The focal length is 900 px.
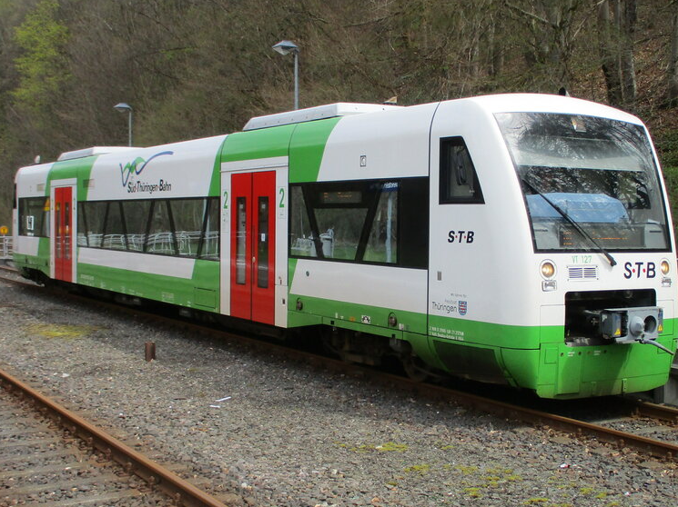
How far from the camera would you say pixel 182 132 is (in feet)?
113

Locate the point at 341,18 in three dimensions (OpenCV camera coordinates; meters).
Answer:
(0.09, -6.84, 26.07)

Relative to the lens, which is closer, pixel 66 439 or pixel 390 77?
pixel 66 439

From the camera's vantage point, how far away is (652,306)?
8722 millimetres

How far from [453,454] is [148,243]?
9660 millimetres

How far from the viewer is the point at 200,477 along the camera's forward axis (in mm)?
7006

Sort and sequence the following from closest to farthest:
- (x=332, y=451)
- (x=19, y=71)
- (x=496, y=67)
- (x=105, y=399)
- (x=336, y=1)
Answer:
(x=332, y=451) < (x=105, y=399) < (x=496, y=67) < (x=336, y=1) < (x=19, y=71)

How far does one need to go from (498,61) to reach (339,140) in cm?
1112

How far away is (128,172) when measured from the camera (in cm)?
1694

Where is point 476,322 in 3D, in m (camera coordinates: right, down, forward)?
(1.31, 0.65, 8.46)

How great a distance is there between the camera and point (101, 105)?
44.7 m

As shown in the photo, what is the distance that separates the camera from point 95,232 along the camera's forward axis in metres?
18.6

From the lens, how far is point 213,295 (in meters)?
13.7

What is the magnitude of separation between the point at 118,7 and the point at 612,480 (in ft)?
136

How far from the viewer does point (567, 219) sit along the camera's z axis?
328 inches

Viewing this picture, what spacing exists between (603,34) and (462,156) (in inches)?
504

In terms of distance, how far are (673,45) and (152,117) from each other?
22.5m

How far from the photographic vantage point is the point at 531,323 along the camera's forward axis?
8.00 m

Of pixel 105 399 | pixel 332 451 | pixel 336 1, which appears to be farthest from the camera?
pixel 336 1

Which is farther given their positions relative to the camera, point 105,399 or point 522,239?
point 105,399

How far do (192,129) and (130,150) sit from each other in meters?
16.6

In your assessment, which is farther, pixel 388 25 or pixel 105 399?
pixel 388 25

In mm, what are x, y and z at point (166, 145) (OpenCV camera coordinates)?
(-2937, -1846, 15484)
